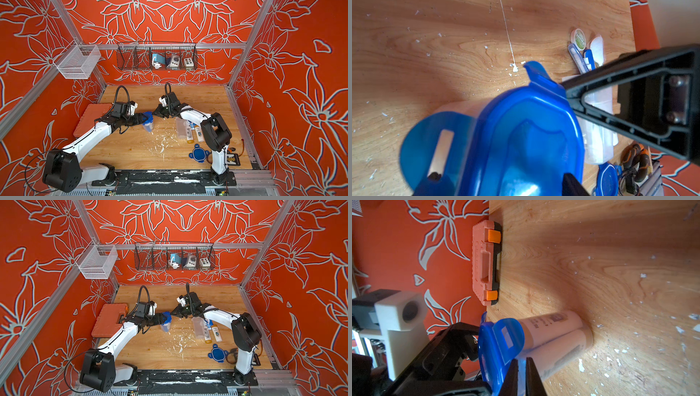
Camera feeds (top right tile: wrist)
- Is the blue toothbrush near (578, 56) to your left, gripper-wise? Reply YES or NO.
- NO.
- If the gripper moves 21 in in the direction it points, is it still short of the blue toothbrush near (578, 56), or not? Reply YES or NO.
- NO.
